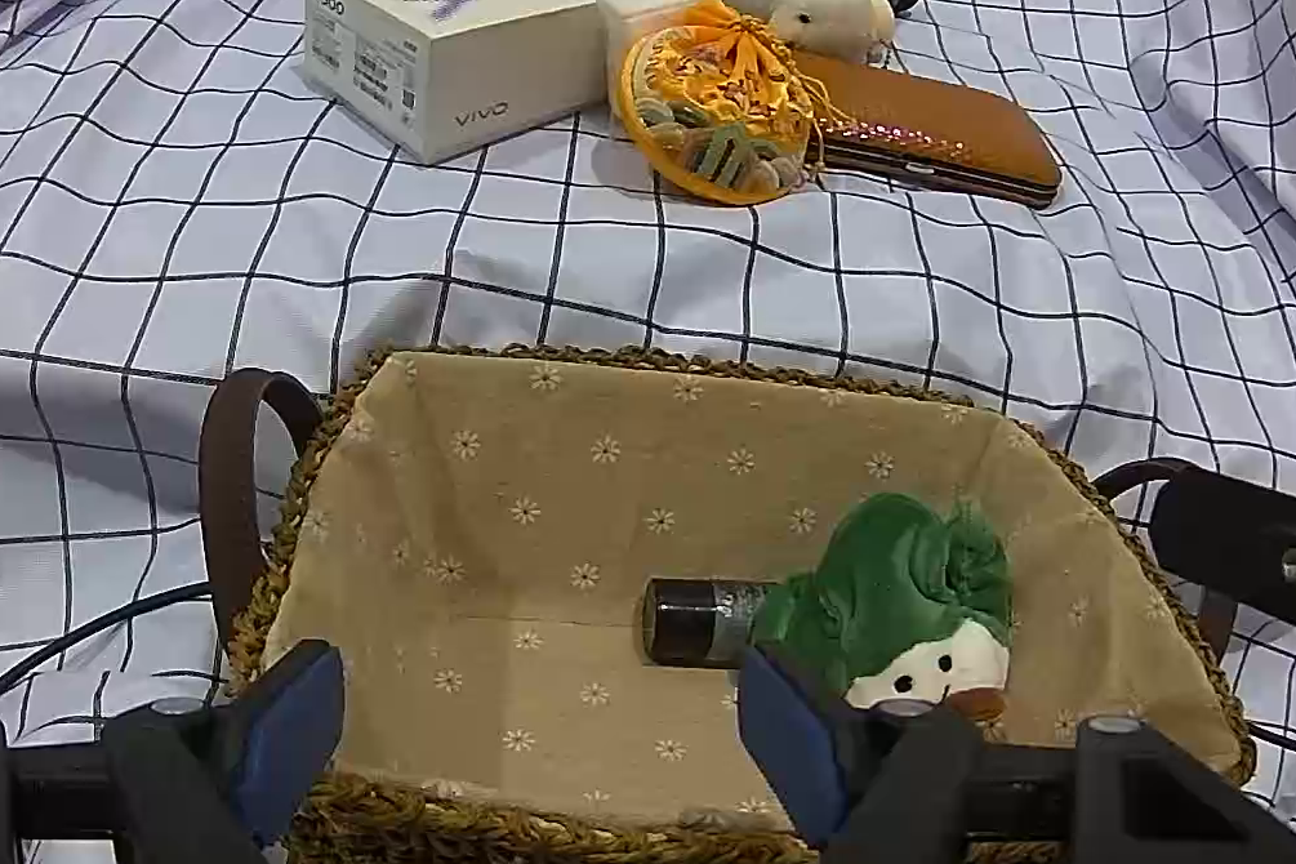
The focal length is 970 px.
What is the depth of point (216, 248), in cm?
31.5
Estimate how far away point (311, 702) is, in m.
0.119
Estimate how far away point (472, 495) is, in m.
0.316
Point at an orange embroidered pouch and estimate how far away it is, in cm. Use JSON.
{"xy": [715, 112], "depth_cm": 32.4}
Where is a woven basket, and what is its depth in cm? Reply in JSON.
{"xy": [489, 841], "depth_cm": 15.2}
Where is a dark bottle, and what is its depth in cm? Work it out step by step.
Location: (702, 622)
Endpoints: (640, 620), (754, 626)
Size in the image = √((754 − 640)² + (626 − 620)²) = 114 px
True size ≈ 3.7 cm
Distance = focal length × true size / size in the image = 970 × 3.7 / 114 = 31.5 cm
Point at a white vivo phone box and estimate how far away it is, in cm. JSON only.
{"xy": [489, 29], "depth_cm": 33.0}
